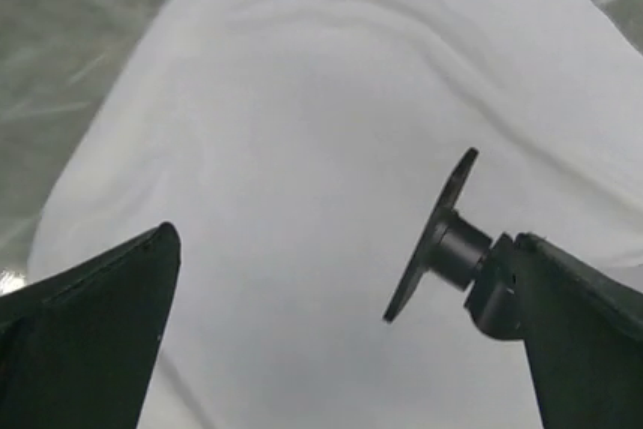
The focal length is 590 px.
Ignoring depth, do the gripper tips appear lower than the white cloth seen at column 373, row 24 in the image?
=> Yes.
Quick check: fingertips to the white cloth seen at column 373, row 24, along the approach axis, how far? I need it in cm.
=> Close to 21.7 cm.
